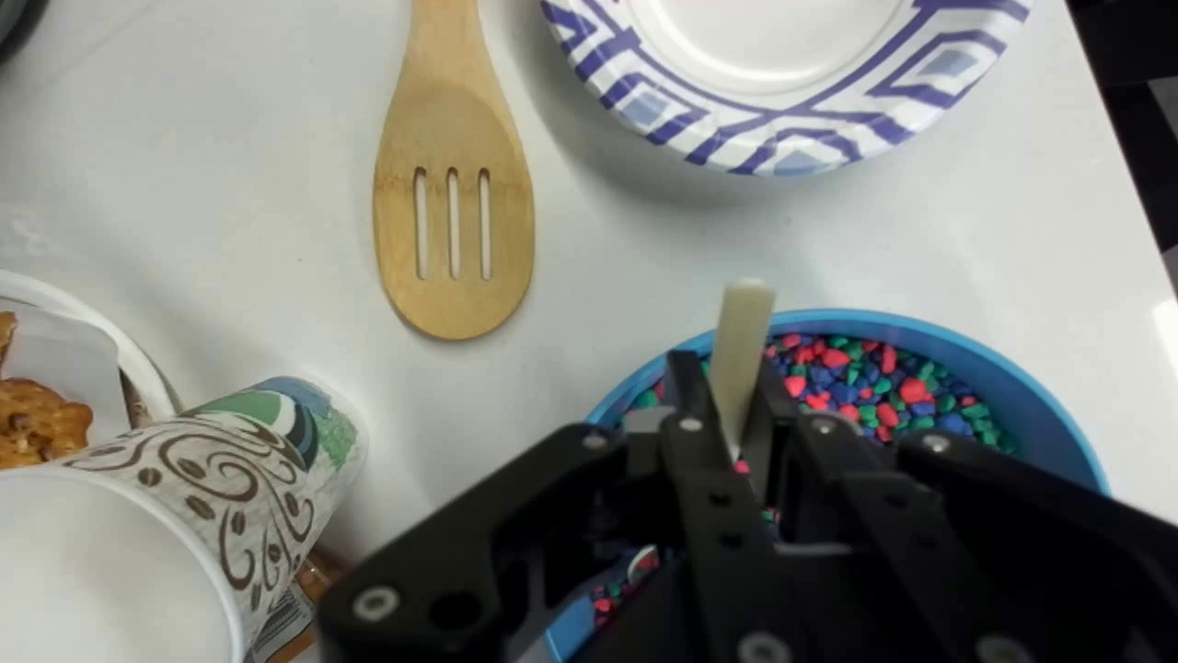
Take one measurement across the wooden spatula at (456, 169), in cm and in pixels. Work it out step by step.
Physical size ≈ 5.5 cm
Opposite edges: (375, 169), (526, 169)
Size in pixels = 526 − 375 = 151 px
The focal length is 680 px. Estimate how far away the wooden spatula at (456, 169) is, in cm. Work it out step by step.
Depth = focal length × physical size ÷ size in pixels = 680 × 5.5 ÷ 151 = 24.8 cm
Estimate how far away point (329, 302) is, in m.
0.267
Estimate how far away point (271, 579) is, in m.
0.197
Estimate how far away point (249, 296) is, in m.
0.269
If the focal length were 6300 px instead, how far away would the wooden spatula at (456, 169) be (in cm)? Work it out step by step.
Depth = focal length × physical size ÷ size in pixels = 6300 × 5.5 ÷ 151 = 229.5 cm
